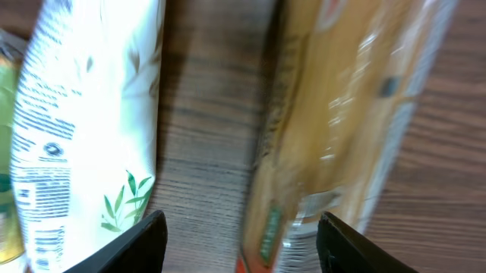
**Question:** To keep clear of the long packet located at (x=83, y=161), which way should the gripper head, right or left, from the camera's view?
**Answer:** Right.

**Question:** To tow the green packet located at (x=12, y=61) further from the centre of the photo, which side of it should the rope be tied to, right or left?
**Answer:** Left.

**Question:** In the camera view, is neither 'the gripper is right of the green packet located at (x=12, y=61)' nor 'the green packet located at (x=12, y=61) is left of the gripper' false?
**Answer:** Yes.

